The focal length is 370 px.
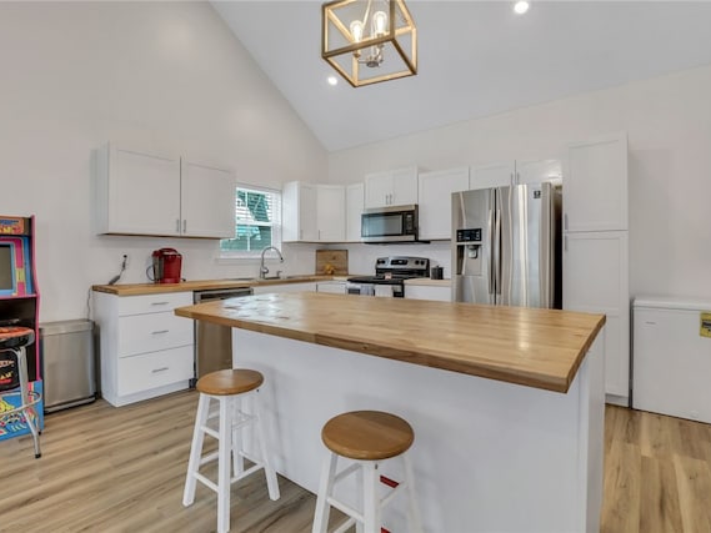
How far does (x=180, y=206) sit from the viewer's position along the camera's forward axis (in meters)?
3.42

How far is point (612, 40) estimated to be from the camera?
3075 mm

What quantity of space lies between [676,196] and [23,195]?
17.1 feet

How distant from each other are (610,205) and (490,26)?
184 cm

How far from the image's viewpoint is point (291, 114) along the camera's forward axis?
493cm

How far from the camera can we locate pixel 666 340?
285 centimetres

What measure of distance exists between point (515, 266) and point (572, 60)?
1887 millimetres

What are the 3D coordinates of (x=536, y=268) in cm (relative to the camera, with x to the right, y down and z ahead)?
(150, 2, 312)

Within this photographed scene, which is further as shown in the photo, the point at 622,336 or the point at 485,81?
the point at 485,81

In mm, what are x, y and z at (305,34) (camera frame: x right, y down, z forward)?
(-537, -2484, 3976)

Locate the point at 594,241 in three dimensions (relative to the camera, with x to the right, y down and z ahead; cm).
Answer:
(195, -21, 309)

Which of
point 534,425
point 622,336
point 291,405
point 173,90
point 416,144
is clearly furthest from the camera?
point 416,144

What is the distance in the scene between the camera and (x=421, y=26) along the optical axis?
3451mm

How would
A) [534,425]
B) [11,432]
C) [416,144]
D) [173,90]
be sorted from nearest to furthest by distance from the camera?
[534,425] < [11,432] < [173,90] < [416,144]

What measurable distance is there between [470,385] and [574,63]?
333cm

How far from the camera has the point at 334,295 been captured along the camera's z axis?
2.28 metres

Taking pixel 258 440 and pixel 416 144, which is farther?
pixel 416 144

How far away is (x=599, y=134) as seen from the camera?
3.43m

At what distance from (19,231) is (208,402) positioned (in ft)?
6.39

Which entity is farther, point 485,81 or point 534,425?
point 485,81

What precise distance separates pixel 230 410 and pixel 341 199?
11.8 ft

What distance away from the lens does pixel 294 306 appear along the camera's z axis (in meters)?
1.86

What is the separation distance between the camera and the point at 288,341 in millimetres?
1878
